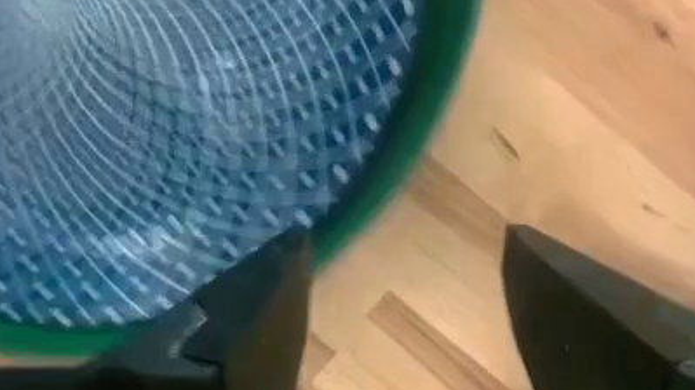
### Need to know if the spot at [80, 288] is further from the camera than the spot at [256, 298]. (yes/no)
yes

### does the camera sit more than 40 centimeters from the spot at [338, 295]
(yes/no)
no

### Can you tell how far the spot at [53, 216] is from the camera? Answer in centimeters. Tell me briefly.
About 18.9 centimeters.

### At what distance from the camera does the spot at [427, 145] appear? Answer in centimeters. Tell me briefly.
It's about 18.3 centimeters away.

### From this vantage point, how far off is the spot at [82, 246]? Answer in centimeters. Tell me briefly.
Looks like 18.8 centimeters.

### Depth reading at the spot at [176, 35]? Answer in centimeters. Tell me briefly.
About 18.0 centimeters.

